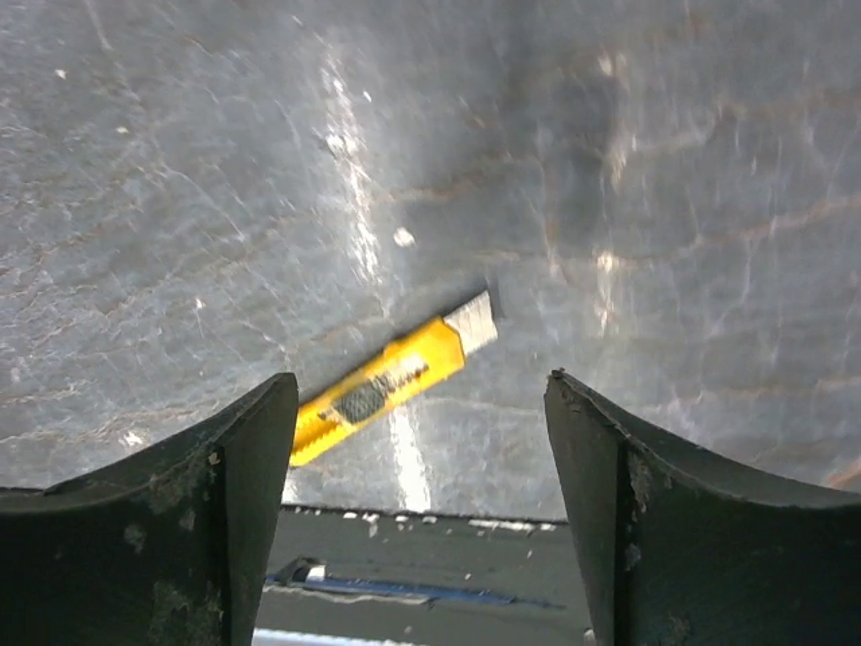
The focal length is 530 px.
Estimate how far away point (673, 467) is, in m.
0.083
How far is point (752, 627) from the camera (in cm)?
6.3
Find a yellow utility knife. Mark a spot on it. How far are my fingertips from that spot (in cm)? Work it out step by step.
Where the fingertips would meet: at (420, 388), depth ≈ 14.9 cm
Yellow utility knife: at (425, 357), depth ≈ 21.2 cm
Ahead = object depth − fingertip depth = 21.2 − 14.9 = 6.3 cm
Right of the fingertips ≈ 0.1 cm
Down from the fingertips ≈ -0.5 cm
Straight-line distance = √(ahead² + right² + down²) = √(6.3² + 0.1² + (-0.5)²) = 6.3 cm
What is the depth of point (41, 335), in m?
0.254
